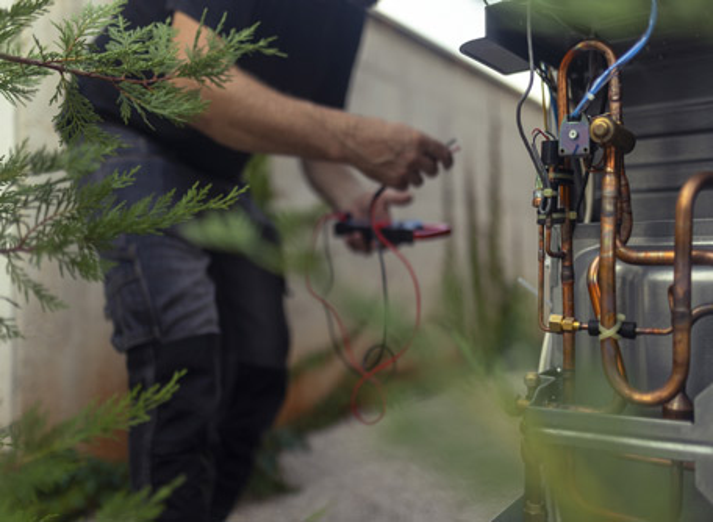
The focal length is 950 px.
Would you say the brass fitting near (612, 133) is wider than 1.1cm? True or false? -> True
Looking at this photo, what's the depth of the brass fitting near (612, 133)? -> Looking through the camera, the brass fitting near (612, 133) is about 99.2cm away.
